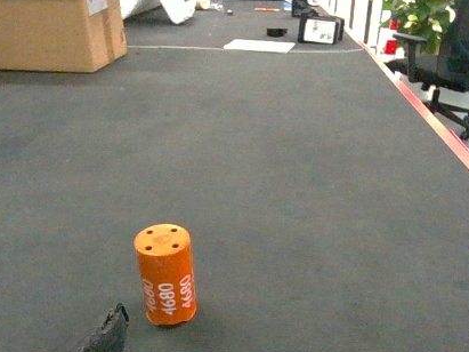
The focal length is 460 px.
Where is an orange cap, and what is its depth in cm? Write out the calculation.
Location: (166, 273)
Edges: (159, 225), (176, 325)
Size in pixels = sqrt((176 - 159)^2 + (325 - 225)^2) = 101 px
Real size ≈ 8.8 cm
Depth = focal length * real size / size in pixels = 460 * 8.8 / 101 = 40.1 cm
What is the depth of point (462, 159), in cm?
74.6
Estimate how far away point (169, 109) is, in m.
0.935
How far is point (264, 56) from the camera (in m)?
1.371
